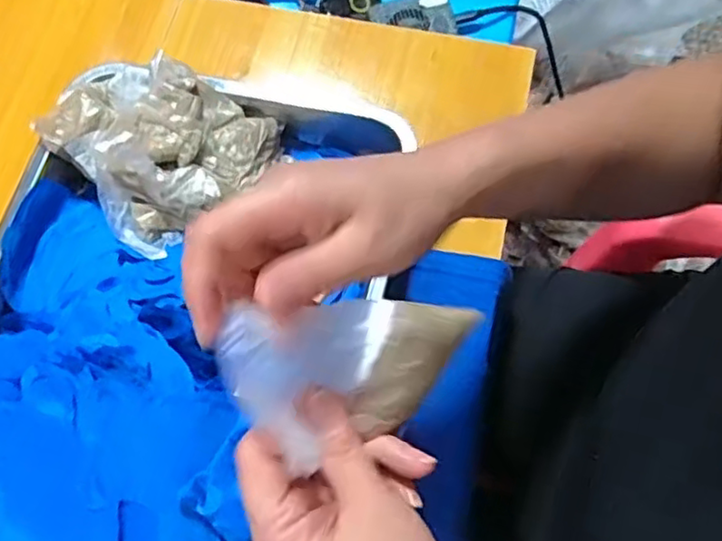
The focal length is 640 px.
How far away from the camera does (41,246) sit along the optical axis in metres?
0.459

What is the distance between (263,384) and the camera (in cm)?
24.6

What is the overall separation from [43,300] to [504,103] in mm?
403

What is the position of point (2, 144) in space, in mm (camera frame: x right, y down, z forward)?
(-309, -108, 551)

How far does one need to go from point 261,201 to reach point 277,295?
0.038m

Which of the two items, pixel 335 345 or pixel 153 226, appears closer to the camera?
pixel 335 345

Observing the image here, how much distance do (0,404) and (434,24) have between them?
1.604ft

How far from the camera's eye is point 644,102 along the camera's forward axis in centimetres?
33.1

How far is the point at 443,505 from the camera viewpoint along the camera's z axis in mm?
431

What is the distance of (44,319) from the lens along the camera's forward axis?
0.423 m

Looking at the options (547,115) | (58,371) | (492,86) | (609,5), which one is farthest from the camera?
(609,5)

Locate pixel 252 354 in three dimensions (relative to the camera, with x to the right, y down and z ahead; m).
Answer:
(-0.042, 0.032, 0.247)

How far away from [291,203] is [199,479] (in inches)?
7.05

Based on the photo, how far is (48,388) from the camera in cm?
36.3

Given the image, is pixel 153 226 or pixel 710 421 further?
pixel 153 226

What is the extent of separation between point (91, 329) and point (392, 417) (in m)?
0.210

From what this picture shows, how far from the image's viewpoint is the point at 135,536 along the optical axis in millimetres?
348

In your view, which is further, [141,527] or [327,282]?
[141,527]

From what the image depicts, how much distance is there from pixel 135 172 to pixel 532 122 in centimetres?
26.0

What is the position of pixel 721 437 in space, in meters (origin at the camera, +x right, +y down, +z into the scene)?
(0.146, 0.068, 0.260)

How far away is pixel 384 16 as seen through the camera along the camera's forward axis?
62.6 cm

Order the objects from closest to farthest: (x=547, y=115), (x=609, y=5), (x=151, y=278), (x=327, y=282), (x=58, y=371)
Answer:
(x=327, y=282), (x=547, y=115), (x=58, y=371), (x=151, y=278), (x=609, y=5)

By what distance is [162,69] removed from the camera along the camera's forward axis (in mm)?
459
